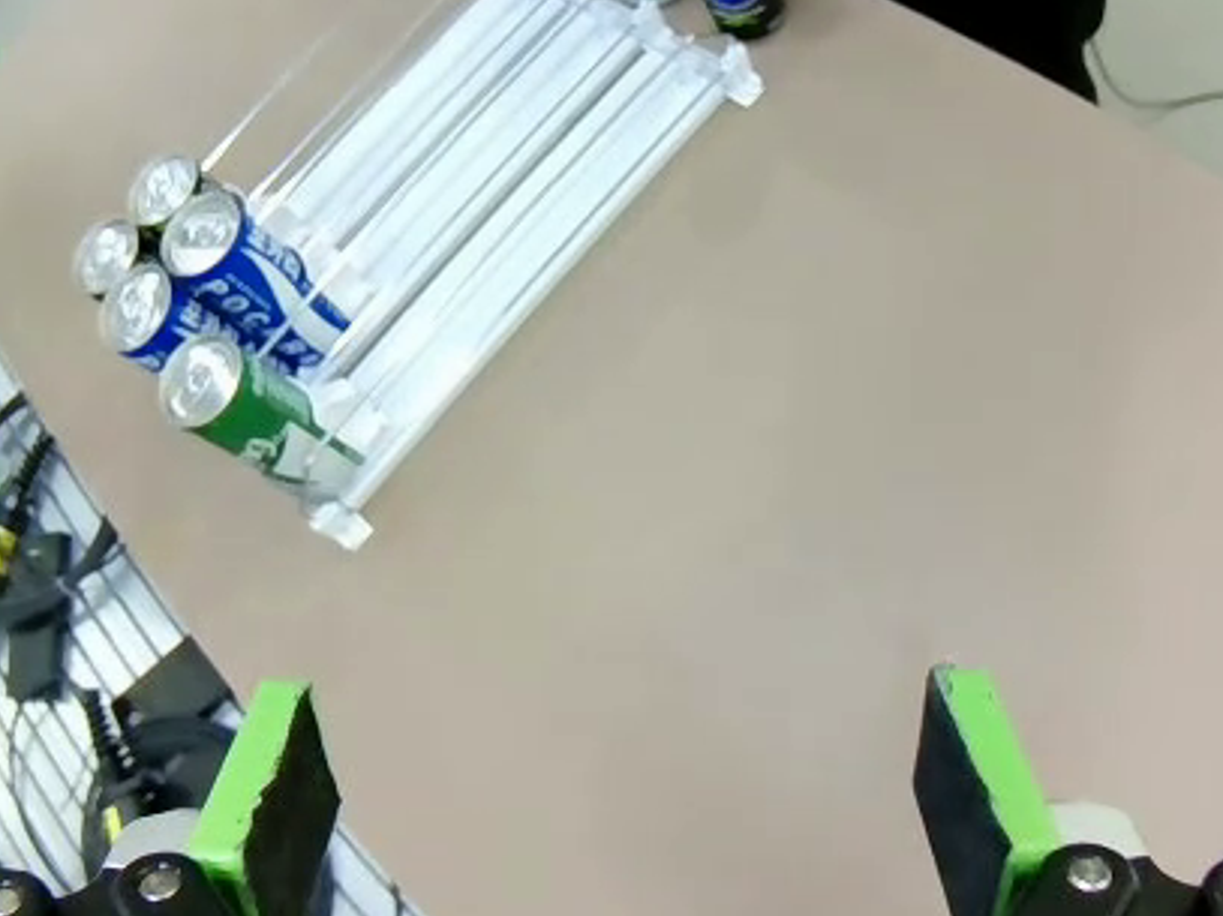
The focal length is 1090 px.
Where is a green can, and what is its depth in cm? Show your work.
Pixel: (220, 394)
Opposite edges: (230, 452), (275, 370)
Apparent size = sqrt((275 - 230)**2 + (452 - 370)**2) = 94 px
True size ~ 4.9 cm
Distance from the camera = focal length * true size / apparent size = 1090 * 4.9 / 94 = 56.8 cm
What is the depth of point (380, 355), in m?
0.664
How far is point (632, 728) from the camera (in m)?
0.542
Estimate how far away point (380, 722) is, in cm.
57.9
